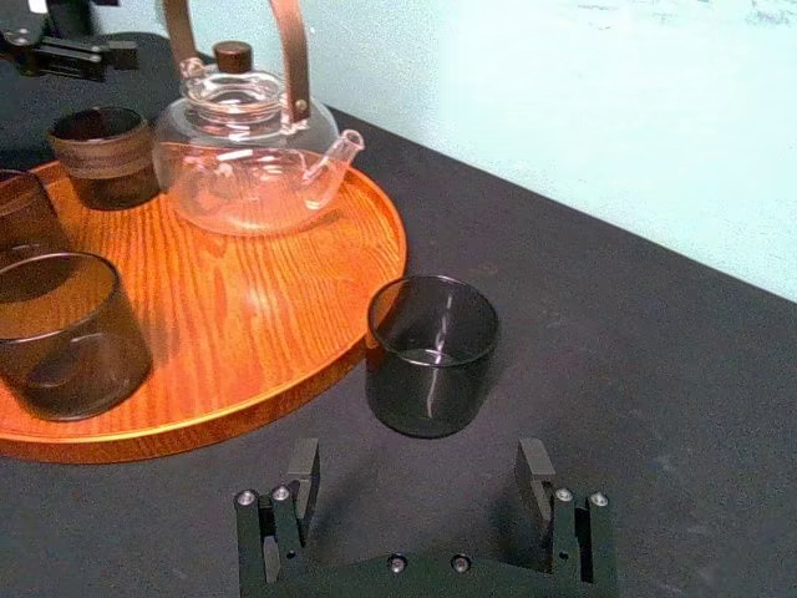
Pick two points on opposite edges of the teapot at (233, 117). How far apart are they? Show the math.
Actual size ~ 12.8 cm
Edges: (160, 117), (333, 117)
Size in the image = 333 - 160 = 173 px
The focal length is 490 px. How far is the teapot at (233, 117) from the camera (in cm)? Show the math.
Distance from the camera = focal length * actual size / size in the image = 490 * 12.8 / 173 = 36.3 cm
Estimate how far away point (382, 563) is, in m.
0.122
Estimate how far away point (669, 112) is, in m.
0.361
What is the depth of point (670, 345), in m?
0.316
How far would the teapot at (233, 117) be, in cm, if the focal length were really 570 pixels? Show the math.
Distance from the camera = focal length * actual size / size in the image = 570 * 12.8 / 173 = 42.2 cm
